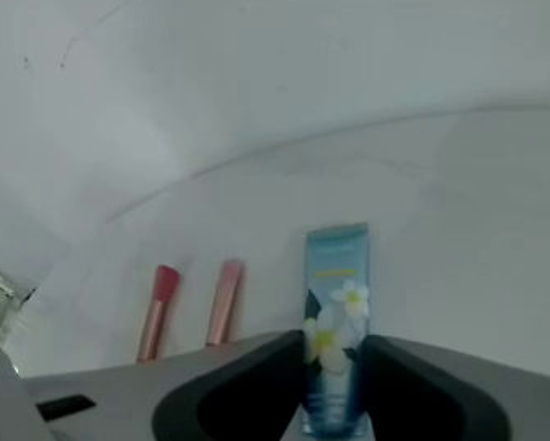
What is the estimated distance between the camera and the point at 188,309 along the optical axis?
16.0 centimetres

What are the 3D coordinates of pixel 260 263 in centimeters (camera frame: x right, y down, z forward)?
(-1.0, 2.7, 15.6)

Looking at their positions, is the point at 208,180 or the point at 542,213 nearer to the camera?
the point at 542,213

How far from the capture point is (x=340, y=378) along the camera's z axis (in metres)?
0.095

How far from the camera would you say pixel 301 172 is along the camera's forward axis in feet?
0.624

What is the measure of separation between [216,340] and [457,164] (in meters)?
0.186

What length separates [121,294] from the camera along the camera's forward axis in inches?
7.88

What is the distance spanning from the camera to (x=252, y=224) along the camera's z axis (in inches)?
7.06

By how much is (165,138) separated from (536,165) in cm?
32.0

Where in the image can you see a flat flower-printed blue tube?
(337, 275)

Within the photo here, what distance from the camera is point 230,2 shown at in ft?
0.476

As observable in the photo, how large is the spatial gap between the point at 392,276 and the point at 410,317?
0.075 feet

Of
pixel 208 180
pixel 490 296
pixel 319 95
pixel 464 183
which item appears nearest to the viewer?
pixel 490 296

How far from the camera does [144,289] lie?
0.622 feet

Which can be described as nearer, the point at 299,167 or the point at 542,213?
the point at 542,213

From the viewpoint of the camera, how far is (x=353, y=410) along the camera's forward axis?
0.292 ft

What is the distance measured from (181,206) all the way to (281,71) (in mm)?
148

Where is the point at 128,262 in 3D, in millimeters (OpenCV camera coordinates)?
(-136, 38, 222)
